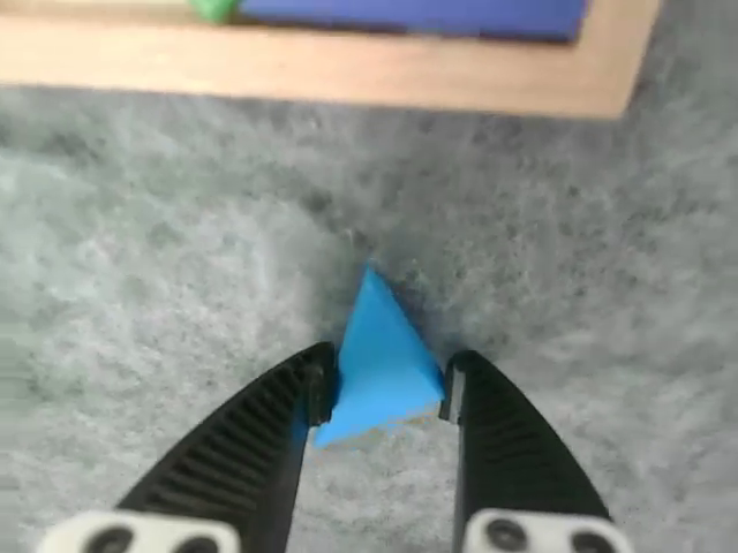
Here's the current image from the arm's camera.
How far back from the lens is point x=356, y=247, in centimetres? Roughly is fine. 11 cm
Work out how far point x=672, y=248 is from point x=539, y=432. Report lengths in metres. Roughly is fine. 0.05 m
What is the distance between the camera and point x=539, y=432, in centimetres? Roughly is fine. 10 cm
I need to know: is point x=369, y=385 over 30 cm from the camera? No
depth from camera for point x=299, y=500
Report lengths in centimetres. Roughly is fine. 16 cm
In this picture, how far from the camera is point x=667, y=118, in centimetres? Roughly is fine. 9 cm
